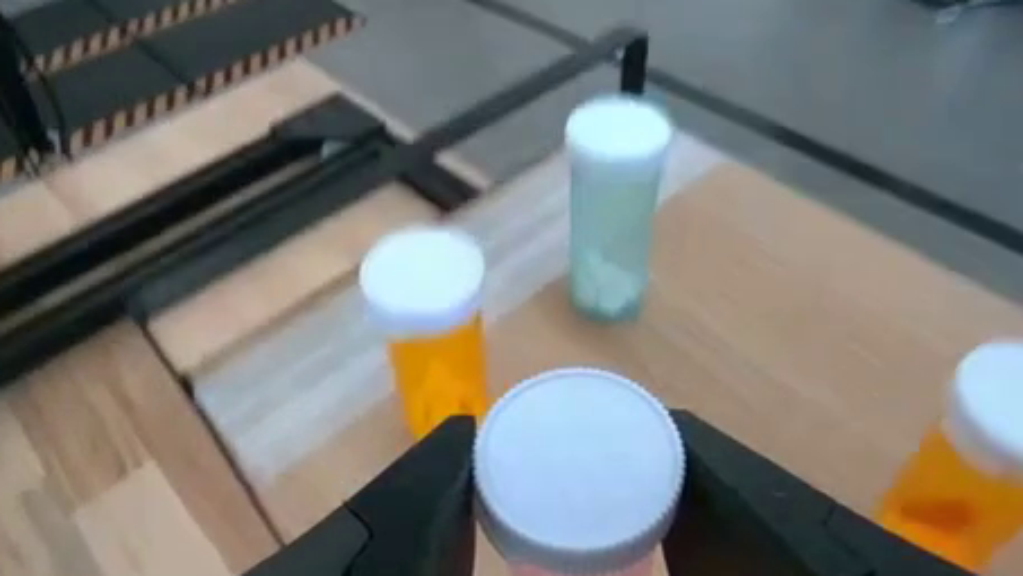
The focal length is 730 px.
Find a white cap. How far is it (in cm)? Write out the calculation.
Pixel: (576, 470)
Endpoints: (475, 472), (680, 472)
Size in the image = 680 − 475 = 205 px
Actual size ≈ 2.5 cm
Depth = focal length × actual size / size in the image = 730 × 2.5 / 205 = 8.9 cm
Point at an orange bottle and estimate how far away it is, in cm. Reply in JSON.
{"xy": [425, 328], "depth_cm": 15.1}
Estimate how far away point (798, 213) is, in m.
0.25
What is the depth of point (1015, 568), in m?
0.17
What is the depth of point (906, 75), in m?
2.17
